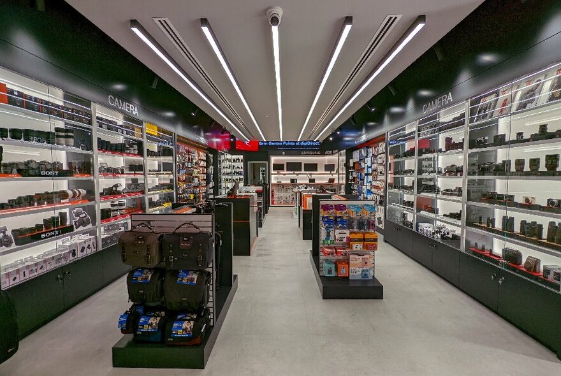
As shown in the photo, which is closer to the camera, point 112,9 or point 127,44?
point 112,9

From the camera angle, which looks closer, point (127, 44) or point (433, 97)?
point (127, 44)

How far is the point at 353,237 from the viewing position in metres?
4.00

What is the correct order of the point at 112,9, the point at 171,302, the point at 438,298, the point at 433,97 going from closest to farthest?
the point at 171,302 → the point at 112,9 → the point at 438,298 → the point at 433,97

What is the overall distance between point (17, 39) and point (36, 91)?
0.65 metres

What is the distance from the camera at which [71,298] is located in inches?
139

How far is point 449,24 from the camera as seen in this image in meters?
3.57

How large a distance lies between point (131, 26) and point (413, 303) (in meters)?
5.14

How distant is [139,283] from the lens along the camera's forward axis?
2395 millimetres

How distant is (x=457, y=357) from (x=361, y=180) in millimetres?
8582

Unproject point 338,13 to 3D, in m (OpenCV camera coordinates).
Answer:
(0.70, -2.12, 3.31)

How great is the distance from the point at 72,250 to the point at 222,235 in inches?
80.5

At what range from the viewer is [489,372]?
236cm

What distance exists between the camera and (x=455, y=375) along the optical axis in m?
2.32

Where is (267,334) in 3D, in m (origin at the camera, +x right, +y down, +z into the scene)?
(-0.14, 1.57, 2.93)

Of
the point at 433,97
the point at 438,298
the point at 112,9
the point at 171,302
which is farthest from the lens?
the point at 433,97

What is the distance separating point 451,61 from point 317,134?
9.52 m

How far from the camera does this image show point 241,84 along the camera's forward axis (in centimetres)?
606

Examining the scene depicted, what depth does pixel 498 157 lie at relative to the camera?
12.5ft

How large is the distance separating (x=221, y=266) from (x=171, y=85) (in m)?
4.49

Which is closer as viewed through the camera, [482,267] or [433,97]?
[482,267]

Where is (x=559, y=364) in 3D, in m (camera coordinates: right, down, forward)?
(2.53, 1.60, 2.48)

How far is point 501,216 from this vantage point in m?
3.68
